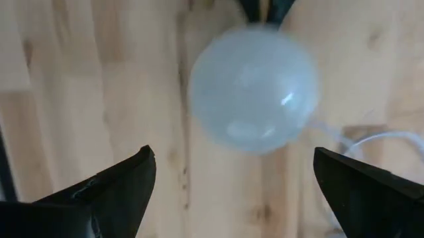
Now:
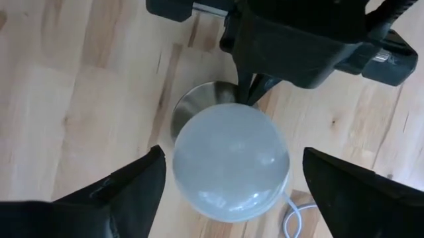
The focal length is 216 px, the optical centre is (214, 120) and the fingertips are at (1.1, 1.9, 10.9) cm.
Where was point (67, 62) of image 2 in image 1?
[90, 66]
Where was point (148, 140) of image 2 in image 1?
[180, 118]
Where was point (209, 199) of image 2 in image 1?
[235, 134]
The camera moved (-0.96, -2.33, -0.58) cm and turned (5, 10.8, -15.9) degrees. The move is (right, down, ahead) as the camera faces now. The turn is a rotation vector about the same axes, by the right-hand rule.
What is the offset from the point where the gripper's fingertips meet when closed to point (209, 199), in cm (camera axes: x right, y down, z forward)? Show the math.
Match in image 1: (235, 134)
Lens distortion: small
Corrected for the turn = (235, 134) rotated by (-5, -10.8, 15.9) degrees = (187, 153)
Disparity in y = 153 - 199 = -46 px
Pixels from centre = 153 - 120 = 33 px
Depth = (focal length · move down - pixels from centre · move ahead) / disparity = (216 · (-2.33) - 33 · (-0.58)) / (-46) = (-503.28 - (-19.14)) / (-46) = -484.14 / (-46) = 10.5 cm
Right of the camera = (x - centre x) · depth / focal length = (209 - 214) · 10.5 / 216 = -0.2 cm
Down from the camera = (y - centre y) · depth / focal length = (199 - 120) · 10.5 / 216 = 3.8 cm
From the fingertips = (right, down, depth) - fingertips = (-0.2, 3.8, 10.5) - (1.1, 1.9, 10.9) = (-1.3, 1.9, -0.4) cm
Between the fingers? maybe
